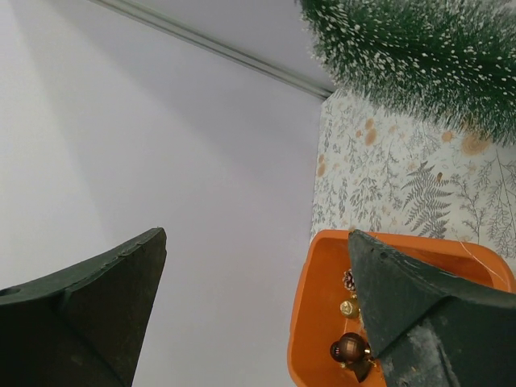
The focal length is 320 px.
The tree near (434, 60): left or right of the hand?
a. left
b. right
b
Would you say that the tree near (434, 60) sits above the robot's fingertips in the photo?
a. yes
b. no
a
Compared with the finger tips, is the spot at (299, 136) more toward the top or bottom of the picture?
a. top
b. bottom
a
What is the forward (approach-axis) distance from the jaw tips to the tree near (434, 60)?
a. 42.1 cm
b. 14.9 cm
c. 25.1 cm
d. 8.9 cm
b
